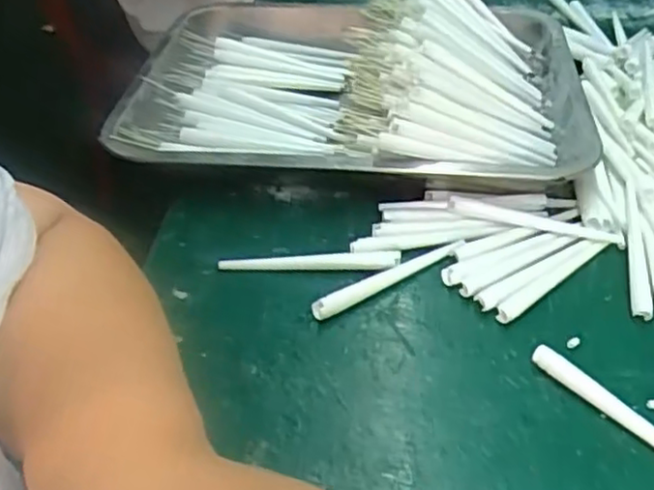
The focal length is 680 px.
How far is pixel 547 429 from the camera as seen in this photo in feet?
1.137

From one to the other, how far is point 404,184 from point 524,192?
0.271 feet

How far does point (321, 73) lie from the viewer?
1.938 feet

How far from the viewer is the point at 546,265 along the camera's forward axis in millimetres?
426

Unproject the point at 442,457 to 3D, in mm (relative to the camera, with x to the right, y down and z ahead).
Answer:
(56, 103, 336)

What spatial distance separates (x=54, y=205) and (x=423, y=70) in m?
0.249

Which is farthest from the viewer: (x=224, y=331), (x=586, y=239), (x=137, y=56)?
(x=137, y=56)

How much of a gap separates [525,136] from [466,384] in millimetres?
193

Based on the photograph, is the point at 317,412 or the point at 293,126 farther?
the point at 293,126

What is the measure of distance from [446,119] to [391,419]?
200 millimetres

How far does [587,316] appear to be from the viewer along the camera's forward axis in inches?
15.79

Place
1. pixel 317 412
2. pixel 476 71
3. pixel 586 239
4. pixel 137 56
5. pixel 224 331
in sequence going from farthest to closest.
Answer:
1. pixel 137 56
2. pixel 476 71
3. pixel 586 239
4. pixel 224 331
5. pixel 317 412

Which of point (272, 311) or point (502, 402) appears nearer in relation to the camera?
point (502, 402)

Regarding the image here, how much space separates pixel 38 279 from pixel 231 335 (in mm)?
117

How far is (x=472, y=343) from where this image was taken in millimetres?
387

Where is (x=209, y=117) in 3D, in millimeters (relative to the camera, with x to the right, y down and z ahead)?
(-90, -98, 522)

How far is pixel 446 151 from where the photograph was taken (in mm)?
438

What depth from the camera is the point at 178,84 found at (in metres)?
0.549

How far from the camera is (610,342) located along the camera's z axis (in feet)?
1.272

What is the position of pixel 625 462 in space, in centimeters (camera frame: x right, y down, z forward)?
(14.5, 10.6, 33.4)

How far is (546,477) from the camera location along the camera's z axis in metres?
0.327

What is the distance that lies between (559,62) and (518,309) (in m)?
0.244
